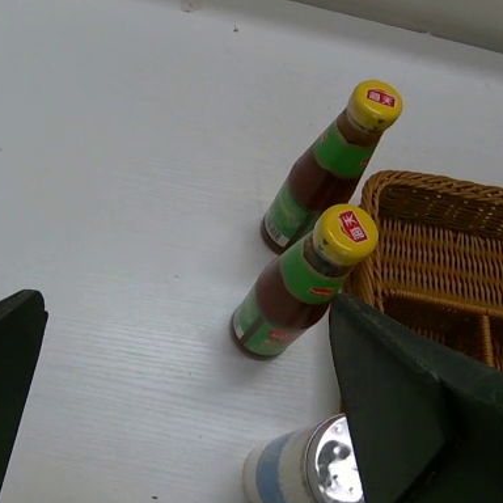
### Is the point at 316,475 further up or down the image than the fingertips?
The point at 316,475 is further down in the image.

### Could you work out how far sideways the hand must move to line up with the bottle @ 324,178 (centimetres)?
It comes to 9.4 cm to the right.

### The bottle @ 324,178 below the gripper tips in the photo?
No.

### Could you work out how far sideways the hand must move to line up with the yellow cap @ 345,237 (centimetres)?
It comes to 8.1 cm to the right.

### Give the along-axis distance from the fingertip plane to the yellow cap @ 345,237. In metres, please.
About 0.097 m.

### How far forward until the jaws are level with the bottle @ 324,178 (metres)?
Around 0.198 m forward.

